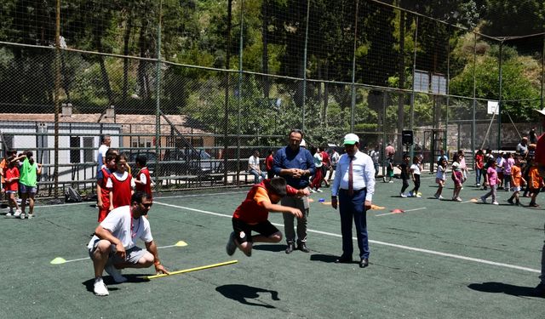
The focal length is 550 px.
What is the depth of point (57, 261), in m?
8.516
